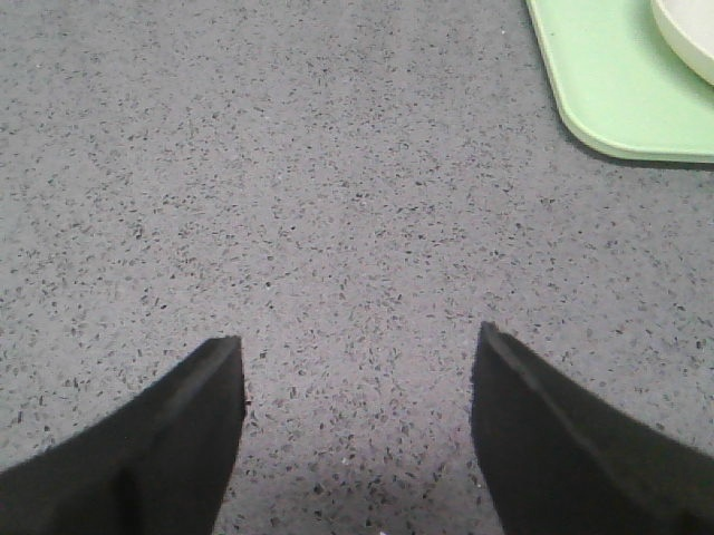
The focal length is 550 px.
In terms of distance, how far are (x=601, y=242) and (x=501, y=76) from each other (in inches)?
4.99

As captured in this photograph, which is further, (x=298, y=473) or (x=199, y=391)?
(x=298, y=473)

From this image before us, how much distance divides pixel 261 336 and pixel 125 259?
0.07 m

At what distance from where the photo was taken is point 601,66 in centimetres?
34.2

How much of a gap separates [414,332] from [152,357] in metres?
0.11

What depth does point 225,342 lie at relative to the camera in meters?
0.11

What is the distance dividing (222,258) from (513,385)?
0.570 ft

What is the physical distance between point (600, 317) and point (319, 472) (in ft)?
0.45

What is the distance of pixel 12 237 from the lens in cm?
24.7

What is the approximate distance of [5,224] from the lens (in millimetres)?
251

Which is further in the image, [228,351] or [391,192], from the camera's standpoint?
[391,192]

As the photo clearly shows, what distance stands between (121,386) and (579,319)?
18.9 cm

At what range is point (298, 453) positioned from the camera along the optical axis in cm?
19.8

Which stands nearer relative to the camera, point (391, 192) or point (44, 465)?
point (44, 465)

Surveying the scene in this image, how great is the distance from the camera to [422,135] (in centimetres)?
30.0

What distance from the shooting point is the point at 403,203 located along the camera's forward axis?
0.887 feet

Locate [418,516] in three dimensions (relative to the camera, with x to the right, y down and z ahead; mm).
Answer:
(21, 94, 188)

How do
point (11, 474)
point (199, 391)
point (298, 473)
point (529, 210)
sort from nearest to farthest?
point (11, 474), point (199, 391), point (298, 473), point (529, 210)

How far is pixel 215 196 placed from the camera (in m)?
0.27

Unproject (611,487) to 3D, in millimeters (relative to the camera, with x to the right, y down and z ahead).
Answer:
(32, 31, 69)

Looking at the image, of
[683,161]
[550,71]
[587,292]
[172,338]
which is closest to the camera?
[172,338]

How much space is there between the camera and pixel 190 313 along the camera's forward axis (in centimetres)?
22.8

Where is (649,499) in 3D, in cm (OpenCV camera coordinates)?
(3.3, 3.0, 6.3)
